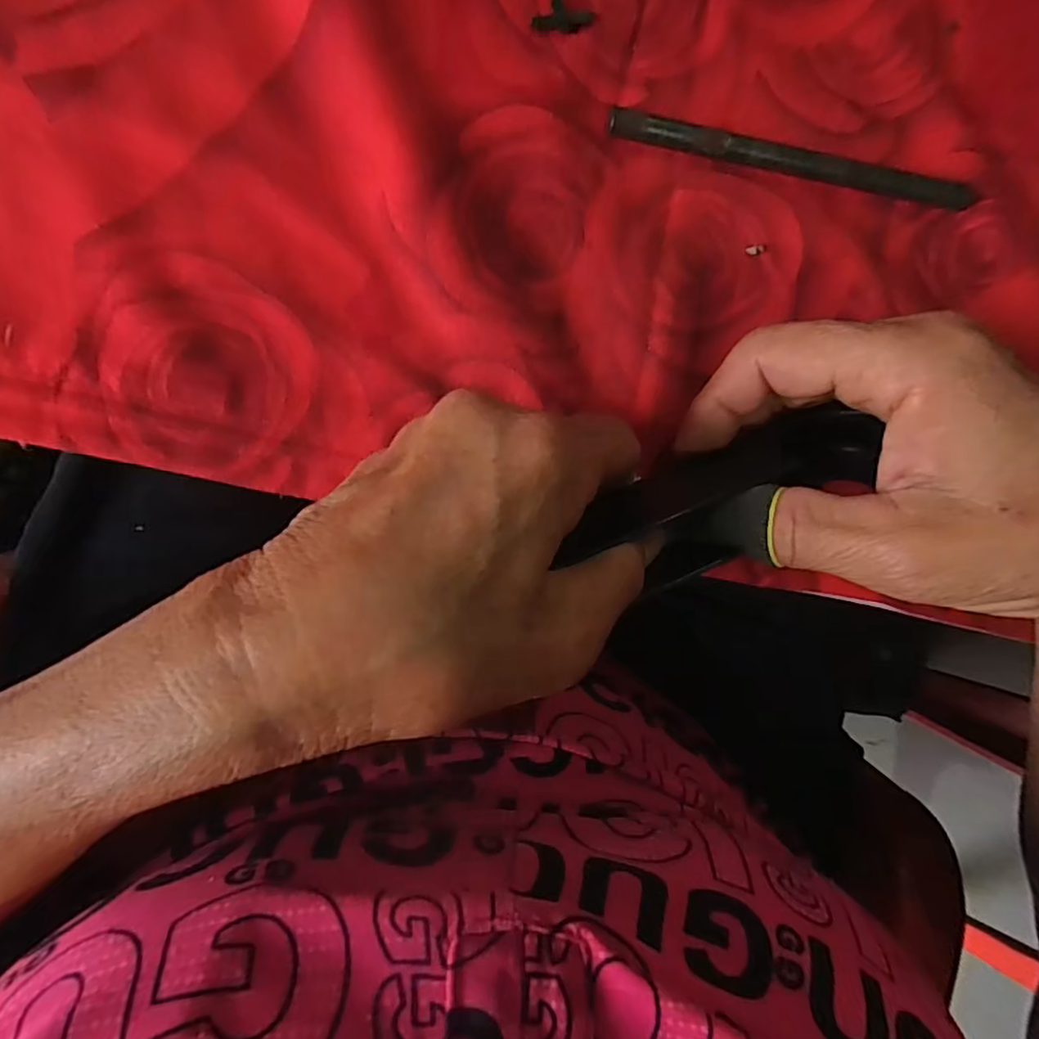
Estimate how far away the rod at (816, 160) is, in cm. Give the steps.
Edge pixels: (609, 120), (976, 203)
Actual span ≈ 13.7 cm
Apparent span = √((976 − 609)² + (203 − 120)²) = 376 px
Focal length ≈ 600 px
Distance from the camera = focal length × actual span / apparent span = 600 × 13.7 / 376 = 21.9 cm
